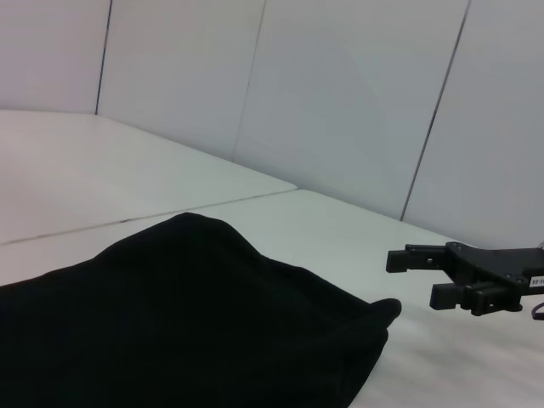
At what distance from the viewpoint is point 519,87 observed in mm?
769

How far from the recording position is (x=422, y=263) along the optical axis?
465 mm

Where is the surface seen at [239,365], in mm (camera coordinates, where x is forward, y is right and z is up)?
(354, -18, -108)

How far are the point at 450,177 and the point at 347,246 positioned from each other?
10.22 inches

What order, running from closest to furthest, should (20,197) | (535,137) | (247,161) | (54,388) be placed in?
1. (54,388)
2. (20,197)
3. (535,137)
4. (247,161)

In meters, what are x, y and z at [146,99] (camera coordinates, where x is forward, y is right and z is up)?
(1.099, -0.253, 0.228)

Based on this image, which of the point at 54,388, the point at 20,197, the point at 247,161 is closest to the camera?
the point at 54,388

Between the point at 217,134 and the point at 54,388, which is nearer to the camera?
the point at 54,388

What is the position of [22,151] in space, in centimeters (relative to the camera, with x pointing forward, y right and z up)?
(75.0, -34.9, 7.9)

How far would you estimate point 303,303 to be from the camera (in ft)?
1.48

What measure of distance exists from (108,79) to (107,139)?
24.0 cm

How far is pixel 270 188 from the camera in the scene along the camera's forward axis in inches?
35.05

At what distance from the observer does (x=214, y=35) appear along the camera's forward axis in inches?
39.78

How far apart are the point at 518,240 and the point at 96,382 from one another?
2.265 feet

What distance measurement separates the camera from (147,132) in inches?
43.70

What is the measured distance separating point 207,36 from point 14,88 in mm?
383

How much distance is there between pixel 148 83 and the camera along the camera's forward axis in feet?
3.58

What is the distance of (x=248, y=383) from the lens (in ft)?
1.11

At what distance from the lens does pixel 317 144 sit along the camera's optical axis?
3.072ft

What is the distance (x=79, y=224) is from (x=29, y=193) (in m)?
0.10

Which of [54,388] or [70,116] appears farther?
[70,116]

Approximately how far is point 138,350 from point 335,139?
2.125 ft

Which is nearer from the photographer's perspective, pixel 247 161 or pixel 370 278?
pixel 370 278
